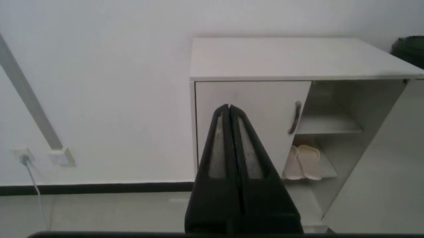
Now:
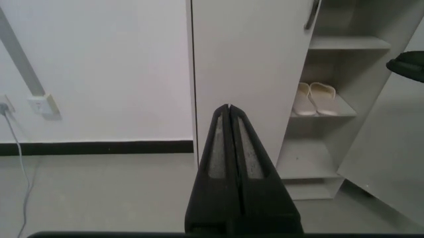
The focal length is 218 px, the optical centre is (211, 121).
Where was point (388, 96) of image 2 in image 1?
[361, 173]
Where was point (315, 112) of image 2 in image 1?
[301, 176]
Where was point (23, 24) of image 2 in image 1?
[47, 98]
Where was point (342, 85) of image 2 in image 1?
[327, 146]
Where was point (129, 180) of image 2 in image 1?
[137, 220]
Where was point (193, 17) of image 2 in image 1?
[198, 132]
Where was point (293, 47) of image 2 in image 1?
[280, 145]
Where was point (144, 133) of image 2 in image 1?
[150, 177]
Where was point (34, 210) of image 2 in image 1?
out of view
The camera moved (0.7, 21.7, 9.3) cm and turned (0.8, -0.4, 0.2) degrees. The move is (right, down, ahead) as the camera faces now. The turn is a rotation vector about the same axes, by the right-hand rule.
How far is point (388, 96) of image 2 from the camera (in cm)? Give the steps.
Same point in image 1: (361, 173)
Lens distortion: small
With the camera's turn undone = (361, 173) rotated by (-0.8, 0.4, -0.2) degrees = (364, 176)
Disparity in y = 176 - 96 = 80 px
Pixels from centre = 176 - 121 = 55 px
Depth = (focal length · move down - pixels from centre · move ahead) / disparity = (218 · 21.7 - 55 · 9.3) / 80 = (4730.6 - 511.5) / 80 = 4219.1 / 80 = 52.7 cm
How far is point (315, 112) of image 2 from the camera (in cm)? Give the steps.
Same point in image 1: (301, 176)
Lens distortion: small
With the camera's turn undone = (301, 176) rotated by (-0.8, 0.4, -0.2) degrees = (303, 179)
Disparity in y = 179 - 112 = 67 px
Pixels from centre = 179 - 121 = 58 px
Depth = (focal length · move down - pixels from centre · move ahead) / disparity = (218 · 21.7 - 58 · 9.3) / 67 = (4730.6 - 539.4) / 67 = 4191.2 / 67 = 62.6 cm
